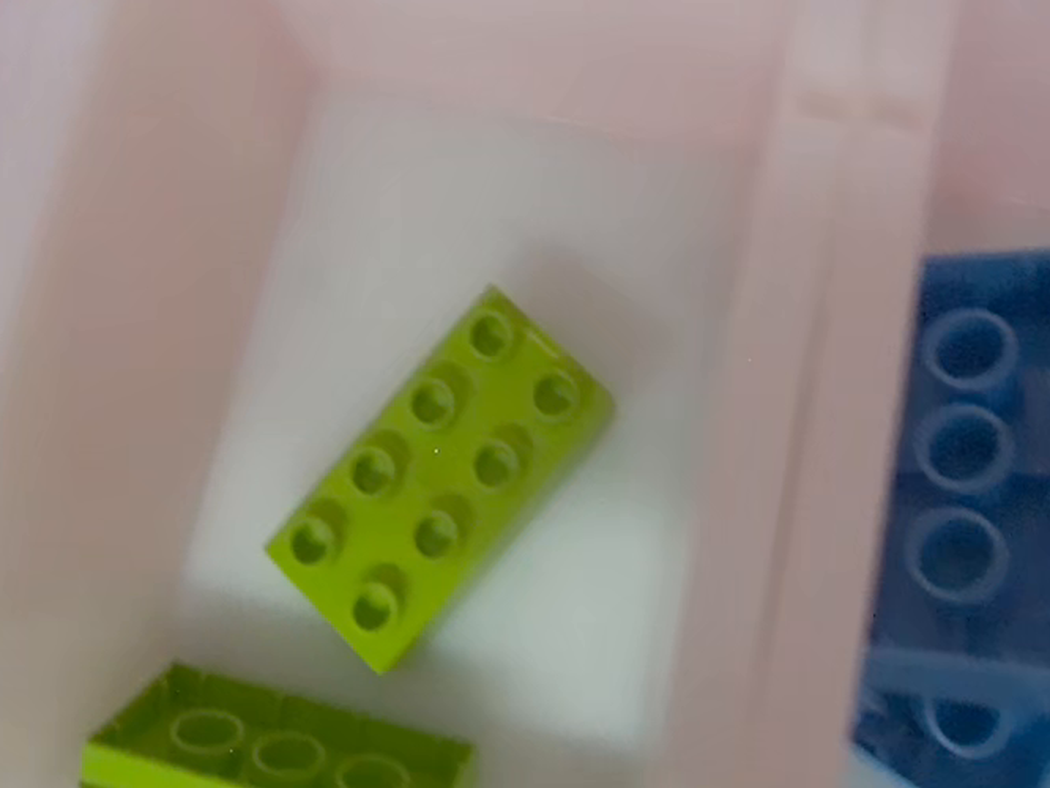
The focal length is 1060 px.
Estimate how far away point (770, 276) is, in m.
0.139
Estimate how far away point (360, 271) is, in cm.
22.6
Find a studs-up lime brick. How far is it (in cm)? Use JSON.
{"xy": [494, 418], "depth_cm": 19.6}
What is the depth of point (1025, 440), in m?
0.158
